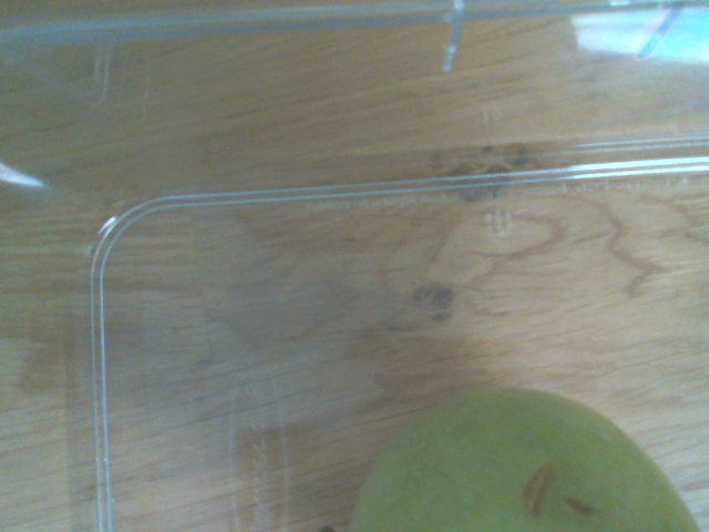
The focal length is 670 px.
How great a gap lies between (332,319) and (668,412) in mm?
102

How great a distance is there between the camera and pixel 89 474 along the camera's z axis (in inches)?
7.60

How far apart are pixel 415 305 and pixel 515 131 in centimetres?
6.1

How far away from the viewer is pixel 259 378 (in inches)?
7.74

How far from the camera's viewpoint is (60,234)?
0.20m

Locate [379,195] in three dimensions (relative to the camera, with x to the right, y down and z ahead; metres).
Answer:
(0.007, -0.019, 0.202)

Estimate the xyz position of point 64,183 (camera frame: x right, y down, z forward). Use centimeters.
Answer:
(-8.6, -2.3, 20.0)

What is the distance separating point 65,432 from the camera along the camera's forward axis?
19.4cm

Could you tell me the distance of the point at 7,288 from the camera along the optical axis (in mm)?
198

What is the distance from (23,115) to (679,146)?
0.20 metres

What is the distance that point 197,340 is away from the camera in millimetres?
197

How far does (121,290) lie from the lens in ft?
0.65

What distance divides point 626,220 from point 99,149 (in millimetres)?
159

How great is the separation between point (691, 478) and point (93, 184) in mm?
195

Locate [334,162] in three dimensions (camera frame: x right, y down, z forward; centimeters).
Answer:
(-0.7, -2.9, 20.3)

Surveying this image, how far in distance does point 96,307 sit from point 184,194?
0.04 metres

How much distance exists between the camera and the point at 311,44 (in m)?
0.21

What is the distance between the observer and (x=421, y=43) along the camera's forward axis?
20.7cm
